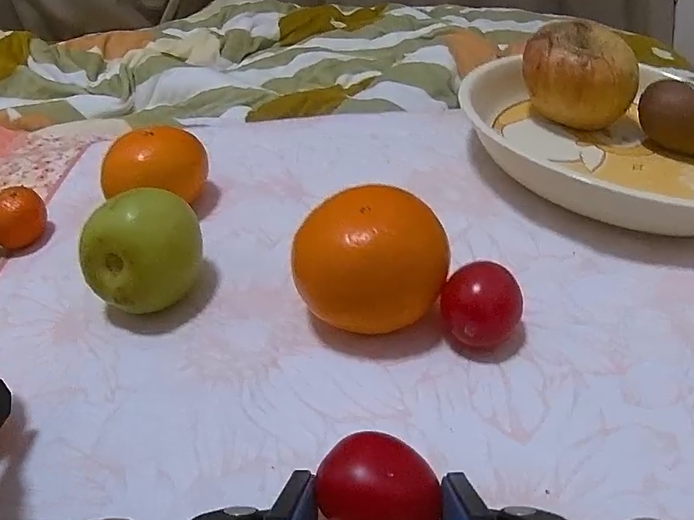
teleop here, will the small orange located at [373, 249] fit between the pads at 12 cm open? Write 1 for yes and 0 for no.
1
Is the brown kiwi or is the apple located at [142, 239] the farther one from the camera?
The brown kiwi.
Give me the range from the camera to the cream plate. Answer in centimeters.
30.4 cm.
